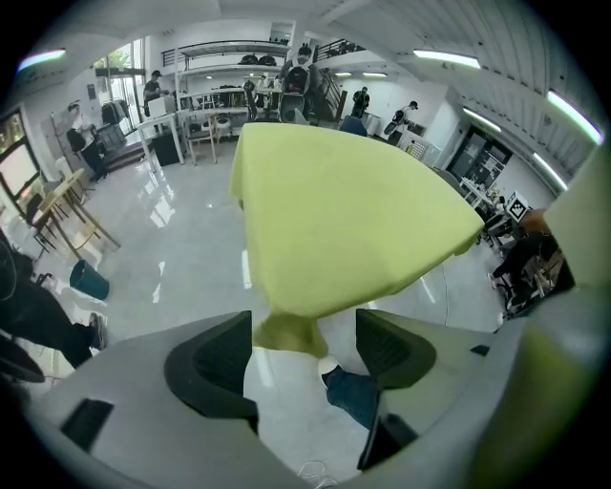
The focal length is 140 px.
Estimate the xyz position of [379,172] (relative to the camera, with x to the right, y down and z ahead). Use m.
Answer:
(0.193, -0.186, 0.339)

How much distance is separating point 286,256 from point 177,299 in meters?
1.187

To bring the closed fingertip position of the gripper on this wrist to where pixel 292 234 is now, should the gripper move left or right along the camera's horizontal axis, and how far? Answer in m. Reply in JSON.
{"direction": "left", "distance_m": 0.025}

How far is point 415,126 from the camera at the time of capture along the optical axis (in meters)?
3.230

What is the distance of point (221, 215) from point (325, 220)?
4.745 feet

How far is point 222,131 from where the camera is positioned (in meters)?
2.321

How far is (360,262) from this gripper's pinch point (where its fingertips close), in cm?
8.8

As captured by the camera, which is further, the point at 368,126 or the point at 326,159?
the point at 368,126

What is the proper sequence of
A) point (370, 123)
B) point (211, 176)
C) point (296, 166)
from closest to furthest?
point (296, 166)
point (211, 176)
point (370, 123)

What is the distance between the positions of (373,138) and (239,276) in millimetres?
6496

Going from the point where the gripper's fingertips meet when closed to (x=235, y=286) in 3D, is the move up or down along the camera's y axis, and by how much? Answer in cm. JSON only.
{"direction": "down", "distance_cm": 26.4}

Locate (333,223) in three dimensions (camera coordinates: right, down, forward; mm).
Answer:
(37, -25, 196)

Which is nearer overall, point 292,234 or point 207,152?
point 292,234

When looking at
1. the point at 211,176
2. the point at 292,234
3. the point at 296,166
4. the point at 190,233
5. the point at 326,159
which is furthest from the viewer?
the point at 211,176

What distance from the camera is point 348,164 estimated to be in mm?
323

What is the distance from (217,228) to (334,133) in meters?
1.232

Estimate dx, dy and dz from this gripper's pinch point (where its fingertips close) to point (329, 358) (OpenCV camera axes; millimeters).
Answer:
(127, 631, 598)

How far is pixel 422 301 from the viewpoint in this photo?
43.00 inches

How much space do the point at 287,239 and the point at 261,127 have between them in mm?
470

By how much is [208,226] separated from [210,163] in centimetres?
142.1

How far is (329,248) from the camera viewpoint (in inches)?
6.74

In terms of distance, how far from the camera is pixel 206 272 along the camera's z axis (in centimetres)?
96.8

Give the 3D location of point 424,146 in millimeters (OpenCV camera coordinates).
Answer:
(1336, -1090, 1191)

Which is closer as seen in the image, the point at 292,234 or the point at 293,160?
the point at 292,234

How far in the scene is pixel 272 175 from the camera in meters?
0.238

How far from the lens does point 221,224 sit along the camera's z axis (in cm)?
124.9

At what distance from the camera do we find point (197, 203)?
135.1 cm
